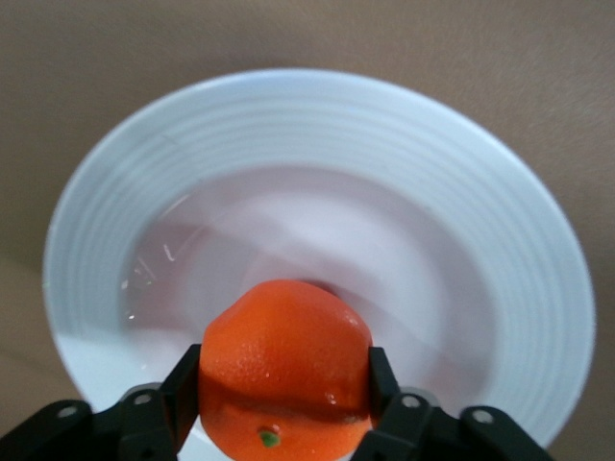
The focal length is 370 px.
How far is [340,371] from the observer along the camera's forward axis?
132mm

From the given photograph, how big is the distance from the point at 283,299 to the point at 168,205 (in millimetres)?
63

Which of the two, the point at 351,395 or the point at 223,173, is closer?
the point at 351,395

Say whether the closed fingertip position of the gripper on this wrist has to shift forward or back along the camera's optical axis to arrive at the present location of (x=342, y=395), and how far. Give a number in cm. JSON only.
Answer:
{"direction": "back", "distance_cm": 3.5}

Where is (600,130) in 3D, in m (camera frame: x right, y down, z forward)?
(0.104, -0.038, 0.133)

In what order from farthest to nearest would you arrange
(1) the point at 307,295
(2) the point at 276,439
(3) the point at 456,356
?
(3) the point at 456,356
(1) the point at 307,295
(2) the point at 276,439

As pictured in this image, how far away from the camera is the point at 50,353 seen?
0.694 ft

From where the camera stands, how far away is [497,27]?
4.94 inches

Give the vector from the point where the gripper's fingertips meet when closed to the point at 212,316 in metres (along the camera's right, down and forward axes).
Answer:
(-0.036, -0.023, 0.014)

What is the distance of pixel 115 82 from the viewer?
148 mm

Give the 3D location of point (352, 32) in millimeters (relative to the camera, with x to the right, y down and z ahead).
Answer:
(15, -72, 131)

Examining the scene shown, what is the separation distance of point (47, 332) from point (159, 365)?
0.075 m

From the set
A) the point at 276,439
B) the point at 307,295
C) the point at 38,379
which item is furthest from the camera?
the point at 38,379

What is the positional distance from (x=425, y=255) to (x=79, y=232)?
0.475 feet

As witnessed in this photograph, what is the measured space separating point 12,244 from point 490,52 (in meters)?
0.229

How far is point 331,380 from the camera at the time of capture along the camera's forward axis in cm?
12.9

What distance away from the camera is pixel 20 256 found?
187 millimetres

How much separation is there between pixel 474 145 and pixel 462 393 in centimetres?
11.9

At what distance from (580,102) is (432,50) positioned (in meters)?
0.056

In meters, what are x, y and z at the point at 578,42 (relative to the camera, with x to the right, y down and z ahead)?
(0.090, -0.065, 0.124)

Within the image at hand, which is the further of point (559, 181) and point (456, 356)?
point (456, 356)

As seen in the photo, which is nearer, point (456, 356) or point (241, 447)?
point (241, 447)

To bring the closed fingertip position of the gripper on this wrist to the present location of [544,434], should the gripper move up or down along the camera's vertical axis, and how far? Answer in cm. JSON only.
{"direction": "down", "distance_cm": 2.3}

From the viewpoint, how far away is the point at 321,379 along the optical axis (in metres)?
0.128

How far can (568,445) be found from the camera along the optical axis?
184mm

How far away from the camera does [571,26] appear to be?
4.84 inches

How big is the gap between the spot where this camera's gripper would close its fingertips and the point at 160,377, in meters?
0.069
